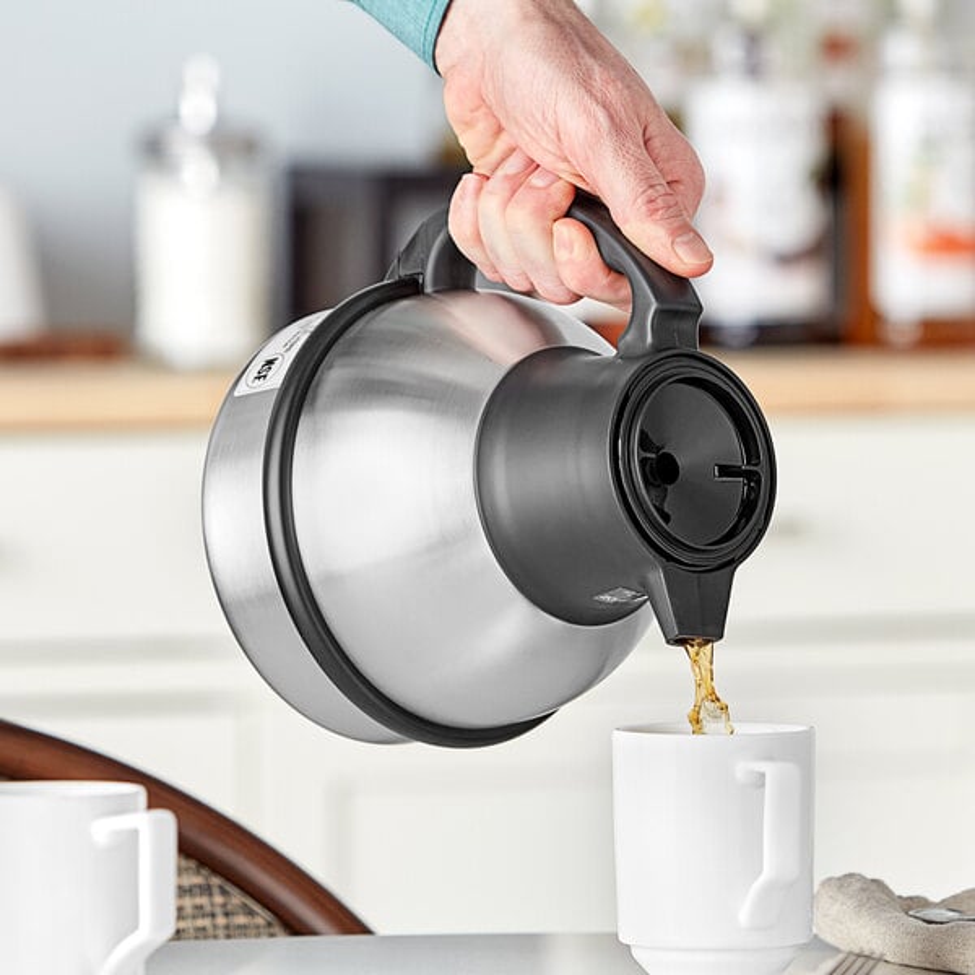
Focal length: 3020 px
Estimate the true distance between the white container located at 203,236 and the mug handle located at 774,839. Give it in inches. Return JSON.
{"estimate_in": 52.8}
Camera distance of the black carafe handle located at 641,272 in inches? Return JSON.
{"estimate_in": 41.7}
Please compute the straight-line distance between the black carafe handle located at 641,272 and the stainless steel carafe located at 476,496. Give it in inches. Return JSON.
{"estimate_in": 3.9}
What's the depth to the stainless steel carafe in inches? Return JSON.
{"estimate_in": 42.0}
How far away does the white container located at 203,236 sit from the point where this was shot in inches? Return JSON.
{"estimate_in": 92.3}
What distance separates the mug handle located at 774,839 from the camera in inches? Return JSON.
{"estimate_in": 42.6}
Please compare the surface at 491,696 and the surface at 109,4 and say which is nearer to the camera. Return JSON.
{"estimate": "surface at 491,696"}
